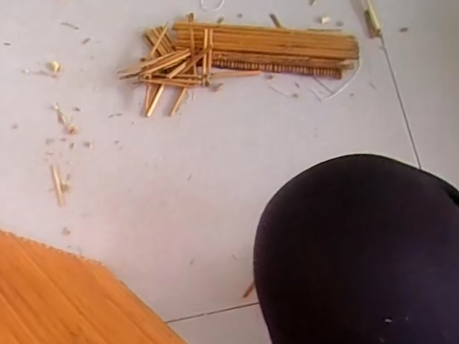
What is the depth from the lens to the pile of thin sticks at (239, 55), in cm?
67.9
